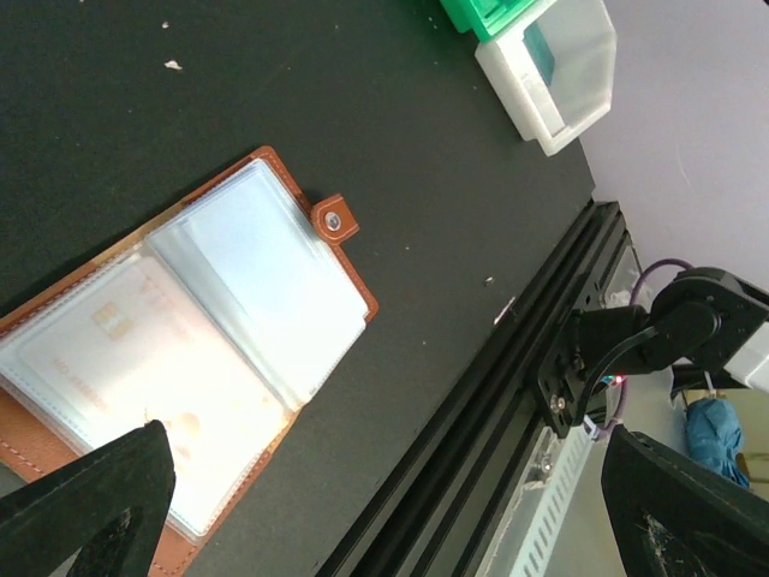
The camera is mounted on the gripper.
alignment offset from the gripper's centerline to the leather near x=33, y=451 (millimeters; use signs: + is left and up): (109, -34)
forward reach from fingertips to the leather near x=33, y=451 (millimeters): 34
